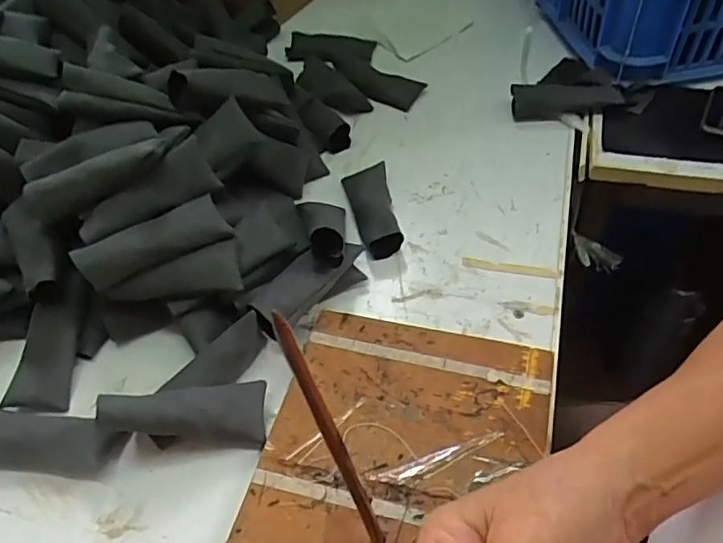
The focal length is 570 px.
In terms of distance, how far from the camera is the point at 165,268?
1.371 ft

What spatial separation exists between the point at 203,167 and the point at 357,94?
0.235m

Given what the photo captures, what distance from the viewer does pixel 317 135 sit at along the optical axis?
568 mm

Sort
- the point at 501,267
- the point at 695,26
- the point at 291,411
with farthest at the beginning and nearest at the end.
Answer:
1. the point at 695,26
2. the point at 501,267
3. the point at 291,411

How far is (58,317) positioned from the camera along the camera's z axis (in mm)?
441

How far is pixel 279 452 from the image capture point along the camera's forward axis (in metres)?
0.370

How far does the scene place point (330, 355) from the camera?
0.414 metres

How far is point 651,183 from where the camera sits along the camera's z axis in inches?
20.56

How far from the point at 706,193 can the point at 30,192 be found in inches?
22.43

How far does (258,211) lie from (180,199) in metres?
0.060

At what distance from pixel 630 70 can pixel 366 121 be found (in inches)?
10.53

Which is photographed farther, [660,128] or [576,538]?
[660,128]

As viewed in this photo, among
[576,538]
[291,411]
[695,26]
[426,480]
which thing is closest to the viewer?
[576,538]

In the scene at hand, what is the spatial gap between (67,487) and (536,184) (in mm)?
439

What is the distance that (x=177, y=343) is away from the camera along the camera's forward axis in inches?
17.88

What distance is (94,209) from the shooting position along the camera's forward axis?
0.419 metres

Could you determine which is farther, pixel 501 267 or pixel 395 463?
pixel 501 267

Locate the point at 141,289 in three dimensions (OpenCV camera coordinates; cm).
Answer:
(-16.2, 1.3, 42.0)

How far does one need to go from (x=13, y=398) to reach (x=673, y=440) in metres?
0.430

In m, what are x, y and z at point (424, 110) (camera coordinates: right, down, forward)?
(0.066, -0.168, 0.591)

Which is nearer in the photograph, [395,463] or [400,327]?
[395,463]

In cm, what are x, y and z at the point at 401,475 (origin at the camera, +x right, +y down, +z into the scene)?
(2.5, 12.8, 35.2)

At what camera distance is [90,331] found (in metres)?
0.439
